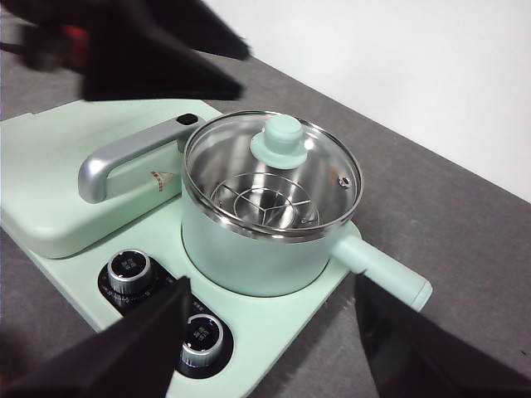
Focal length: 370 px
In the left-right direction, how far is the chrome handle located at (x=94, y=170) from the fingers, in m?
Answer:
left by 0.148 m
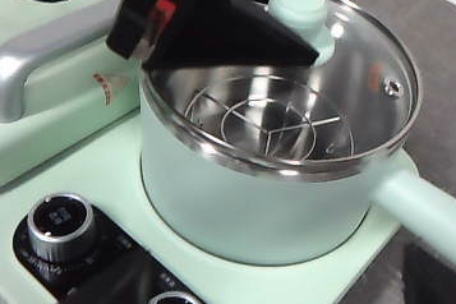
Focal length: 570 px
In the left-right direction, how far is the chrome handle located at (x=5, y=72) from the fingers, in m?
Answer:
left by 0.146 m
